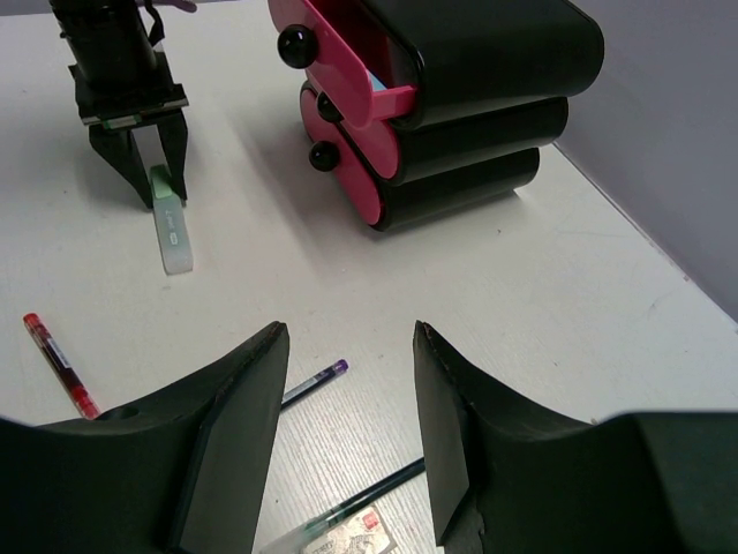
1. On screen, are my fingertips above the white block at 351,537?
Yes
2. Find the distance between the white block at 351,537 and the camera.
Around 286 mm
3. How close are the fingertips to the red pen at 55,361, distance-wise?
Around 286 mm
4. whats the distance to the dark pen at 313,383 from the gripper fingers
Around 214 mm
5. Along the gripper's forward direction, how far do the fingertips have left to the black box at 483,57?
Around 255 mm
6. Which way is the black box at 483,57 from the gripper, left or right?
Right
